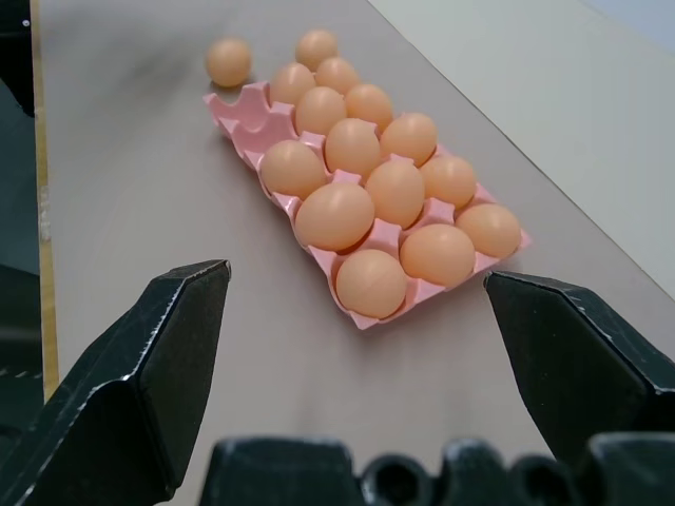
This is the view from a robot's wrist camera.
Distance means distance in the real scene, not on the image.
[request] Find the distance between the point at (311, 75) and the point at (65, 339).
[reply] roughly 26.4 cm
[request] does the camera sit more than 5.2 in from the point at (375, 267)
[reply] yes
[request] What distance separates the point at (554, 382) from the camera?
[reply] roughly 7.5 cm
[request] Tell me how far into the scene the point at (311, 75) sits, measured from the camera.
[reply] roughly 34.8 cm
